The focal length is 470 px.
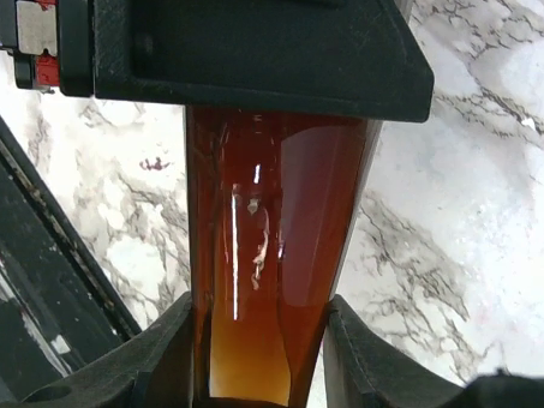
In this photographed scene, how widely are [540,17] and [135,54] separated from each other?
0.976ft

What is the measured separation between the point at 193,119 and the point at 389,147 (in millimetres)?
225

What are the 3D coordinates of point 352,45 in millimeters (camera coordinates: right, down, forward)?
(18, -35, 106)

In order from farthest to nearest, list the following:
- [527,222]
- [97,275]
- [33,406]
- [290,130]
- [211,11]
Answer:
[97,275] → [527,222] → [290,130] → [211,11] → [33,406]

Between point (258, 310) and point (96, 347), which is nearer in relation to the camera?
point (258, 310)

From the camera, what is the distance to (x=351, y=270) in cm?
32.4

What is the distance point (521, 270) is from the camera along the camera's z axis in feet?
0.958

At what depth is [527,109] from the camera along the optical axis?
11.54 inches

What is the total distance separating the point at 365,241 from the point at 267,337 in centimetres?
21.4

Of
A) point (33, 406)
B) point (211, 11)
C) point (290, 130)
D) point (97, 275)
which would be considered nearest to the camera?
point (33, 406)

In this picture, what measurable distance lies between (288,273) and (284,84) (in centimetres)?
4.5

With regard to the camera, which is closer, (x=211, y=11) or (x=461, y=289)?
(x=211, y=11)

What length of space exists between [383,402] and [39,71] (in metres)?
0.093

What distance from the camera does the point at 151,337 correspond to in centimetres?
10.3

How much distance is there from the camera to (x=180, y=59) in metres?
0.089

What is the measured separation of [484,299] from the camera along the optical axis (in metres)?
0.298

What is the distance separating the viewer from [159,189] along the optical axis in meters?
0.369

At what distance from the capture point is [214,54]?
92 millimetres

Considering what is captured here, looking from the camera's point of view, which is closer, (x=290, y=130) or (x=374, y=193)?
(x=290, y=130)

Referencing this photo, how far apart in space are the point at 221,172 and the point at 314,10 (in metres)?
0.041

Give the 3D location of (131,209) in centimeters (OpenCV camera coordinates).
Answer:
(-11.1, 0.5, 37.6)

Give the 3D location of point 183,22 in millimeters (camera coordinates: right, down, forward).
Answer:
(-16, -33, 89)

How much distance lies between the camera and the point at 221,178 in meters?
0.113
